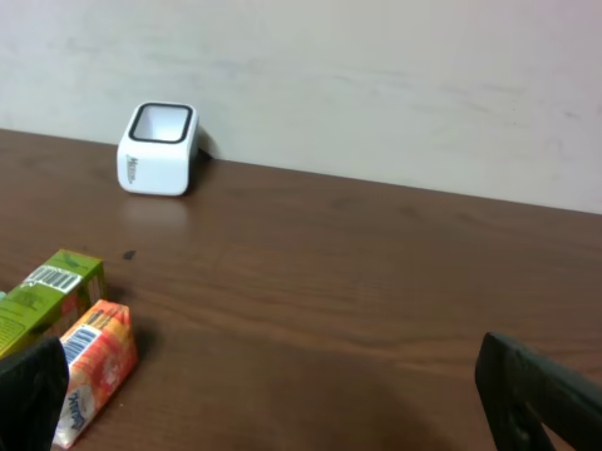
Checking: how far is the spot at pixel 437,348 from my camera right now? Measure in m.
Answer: By my estimate, the spot at pixel 437,348 is 0.334 m from the camera.
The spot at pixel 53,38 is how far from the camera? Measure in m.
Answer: The range from the camera to the spot at pixel 53,38 is 0.555 m.
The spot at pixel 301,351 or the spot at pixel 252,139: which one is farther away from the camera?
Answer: Seen from the camera, of the spot at pixel 301,351 and the spot at pixel 252,139 the further one is the spot at pixel 252,139.
